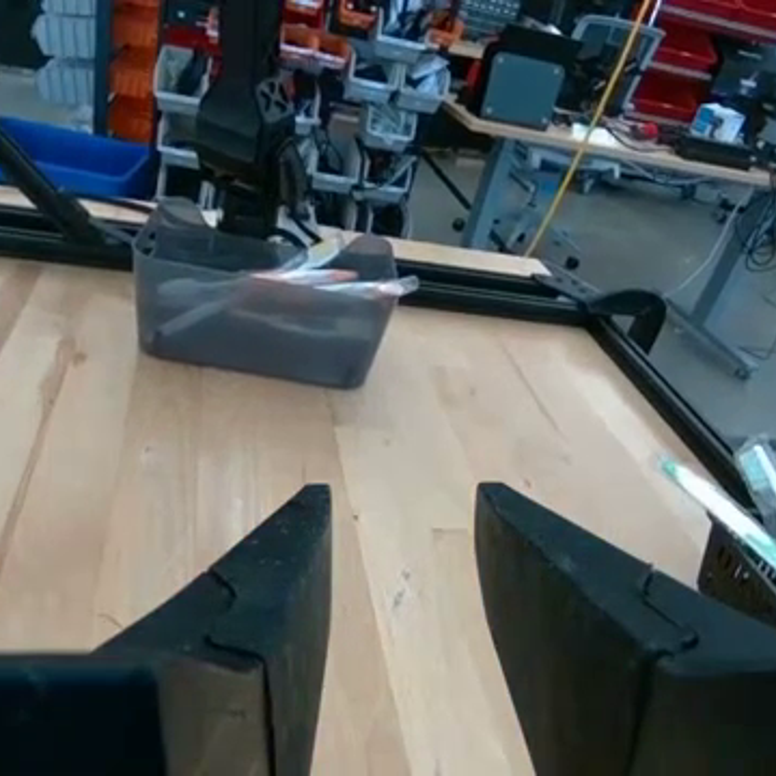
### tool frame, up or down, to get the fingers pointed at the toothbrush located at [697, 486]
It's down.

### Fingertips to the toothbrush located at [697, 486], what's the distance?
14.3 in, roughly.

